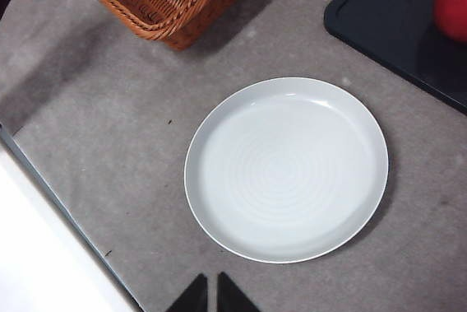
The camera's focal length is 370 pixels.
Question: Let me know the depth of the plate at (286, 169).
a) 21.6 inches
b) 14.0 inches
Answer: b

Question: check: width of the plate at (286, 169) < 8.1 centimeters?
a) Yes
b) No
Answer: b

